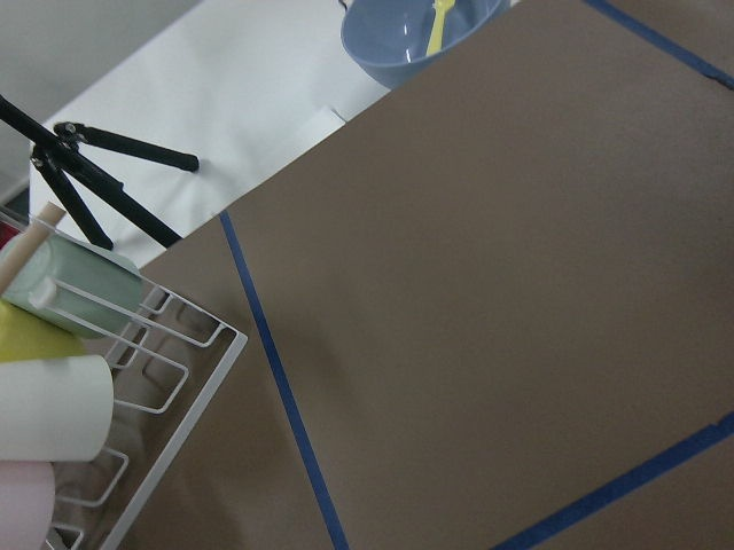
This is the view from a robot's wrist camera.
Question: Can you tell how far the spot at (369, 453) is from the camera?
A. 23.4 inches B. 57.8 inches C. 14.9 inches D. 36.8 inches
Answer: C

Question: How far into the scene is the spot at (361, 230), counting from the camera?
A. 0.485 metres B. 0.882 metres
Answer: A

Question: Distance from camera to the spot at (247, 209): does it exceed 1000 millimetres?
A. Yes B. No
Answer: B

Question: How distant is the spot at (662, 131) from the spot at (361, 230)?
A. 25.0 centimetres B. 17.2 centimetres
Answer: A

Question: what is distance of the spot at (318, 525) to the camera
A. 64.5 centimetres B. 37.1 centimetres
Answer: B

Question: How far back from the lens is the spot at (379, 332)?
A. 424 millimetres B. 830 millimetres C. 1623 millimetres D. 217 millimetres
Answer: A

